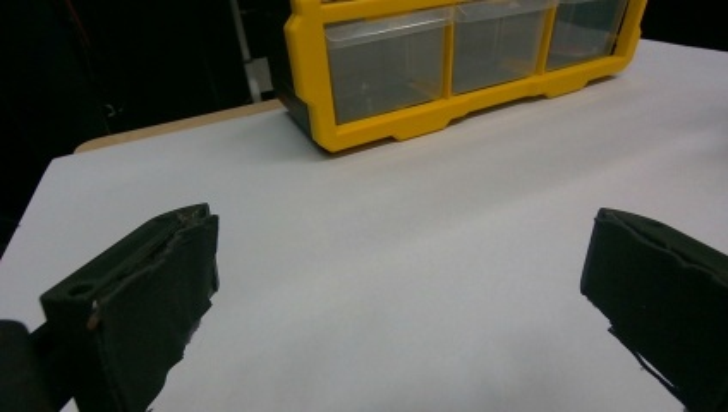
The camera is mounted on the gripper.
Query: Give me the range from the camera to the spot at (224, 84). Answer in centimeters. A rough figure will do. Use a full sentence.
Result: The spot at (224, 84) appears at a camera distance of 167 centimeters.
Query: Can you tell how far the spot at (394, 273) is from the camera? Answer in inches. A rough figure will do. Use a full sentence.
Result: The spot at (394, 273) has a depth from the camera of 8 inches.
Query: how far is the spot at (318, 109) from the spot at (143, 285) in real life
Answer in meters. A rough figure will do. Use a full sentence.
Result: A straight line from the spot at (143, 285) to the spot at (318, 109) would be 0.25 meters long.
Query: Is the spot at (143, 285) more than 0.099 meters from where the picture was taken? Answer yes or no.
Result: no
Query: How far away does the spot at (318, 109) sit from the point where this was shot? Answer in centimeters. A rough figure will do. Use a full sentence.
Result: The spot at (318, 109) has a depth from the camera of 30 centimeters.
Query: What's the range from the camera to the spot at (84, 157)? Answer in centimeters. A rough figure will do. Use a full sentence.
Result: The depth of the spot at (84, 157) is 38 centimeters.
